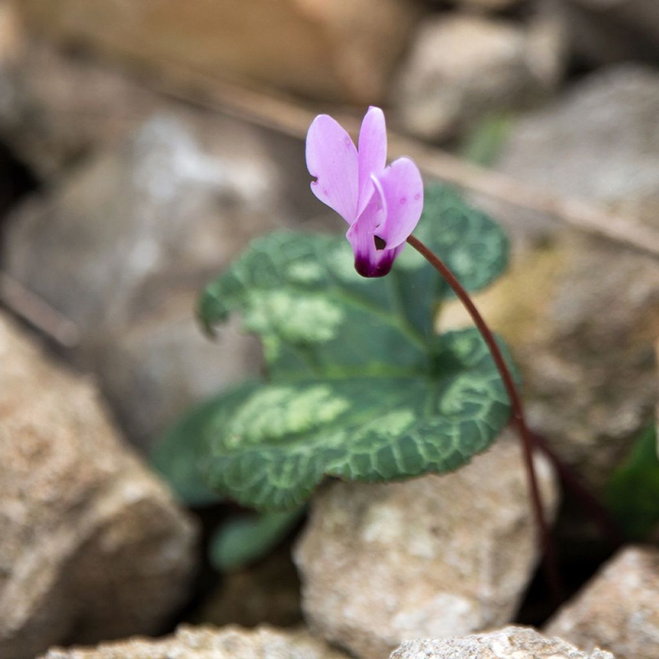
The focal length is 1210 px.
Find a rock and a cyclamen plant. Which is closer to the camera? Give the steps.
Rock: pixel (475, 71), depth ≈ 38.2 cm
Cyclamen plant: pixel (352, 348), depth ≈ 27.0 cm
Comparison: 27.0 < 38.2
Closer to the camera: cyclamen plant
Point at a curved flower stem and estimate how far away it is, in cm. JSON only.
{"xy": [518, 415], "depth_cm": 23.1}
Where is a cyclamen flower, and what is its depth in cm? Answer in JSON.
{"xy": [365, 188], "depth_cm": 19.7}
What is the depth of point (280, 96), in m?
0.396
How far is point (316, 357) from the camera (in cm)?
27.2
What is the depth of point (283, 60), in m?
0.388
